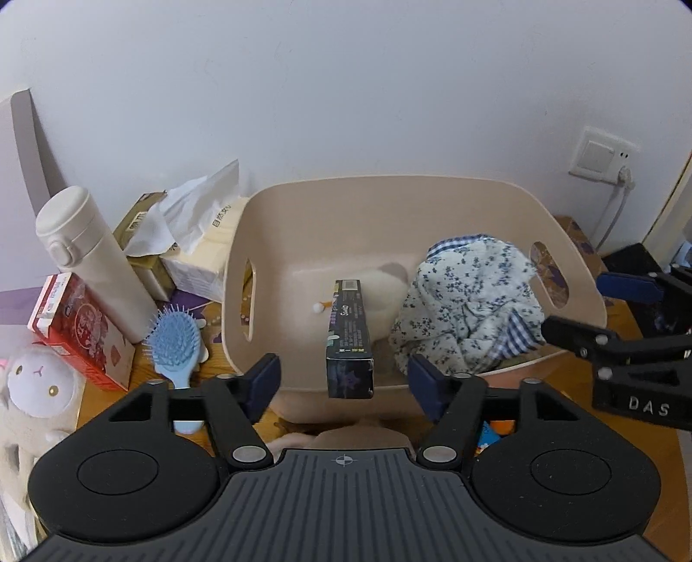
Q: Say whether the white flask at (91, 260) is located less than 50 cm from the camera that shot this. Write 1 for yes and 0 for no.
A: 1
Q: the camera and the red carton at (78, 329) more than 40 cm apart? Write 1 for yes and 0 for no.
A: 0
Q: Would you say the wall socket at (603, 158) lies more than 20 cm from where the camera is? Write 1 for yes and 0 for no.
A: 1
